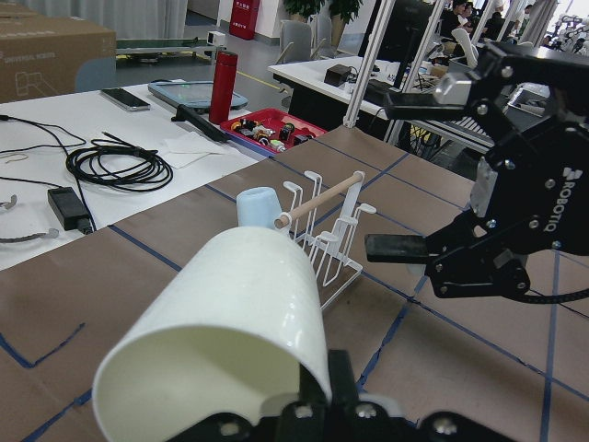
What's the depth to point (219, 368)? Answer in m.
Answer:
0.17 m
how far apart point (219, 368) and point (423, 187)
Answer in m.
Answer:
1.09 m
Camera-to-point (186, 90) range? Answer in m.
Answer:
1.48 m
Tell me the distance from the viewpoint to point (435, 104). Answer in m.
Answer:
0.21 m
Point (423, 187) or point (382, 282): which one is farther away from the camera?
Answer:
point (423, 187)
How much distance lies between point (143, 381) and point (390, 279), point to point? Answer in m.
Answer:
0.68 m
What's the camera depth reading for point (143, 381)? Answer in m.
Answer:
0.15 m
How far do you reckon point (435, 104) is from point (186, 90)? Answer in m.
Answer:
1.41 m
